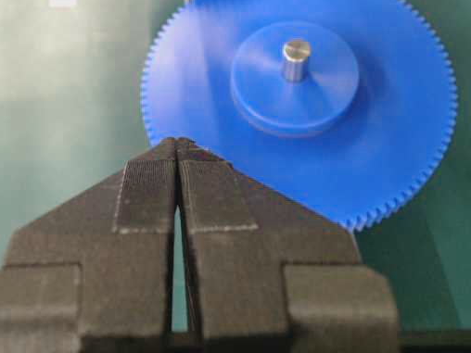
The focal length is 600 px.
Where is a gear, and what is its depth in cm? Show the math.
Location: (369, 121)
Edges: (167, 22), (447, 143)
Size in pixels = √((447 - 167)² + (143 - 22)²) = 305 px
Real size ≈ 14.4 cm
Depth = focal length × real size / size in pixels = 600 × 14.4 / 305 = 28.3 cm
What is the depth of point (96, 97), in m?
0.35
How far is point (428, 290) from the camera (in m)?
0.28
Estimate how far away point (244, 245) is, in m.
0.09
